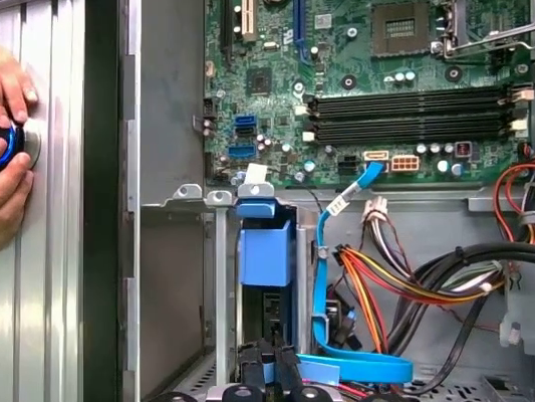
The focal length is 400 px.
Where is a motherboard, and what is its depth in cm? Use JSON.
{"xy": [341, 68], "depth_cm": 31.6}
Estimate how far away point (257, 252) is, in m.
0.188
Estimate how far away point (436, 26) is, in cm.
29.6
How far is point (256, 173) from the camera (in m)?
0.280
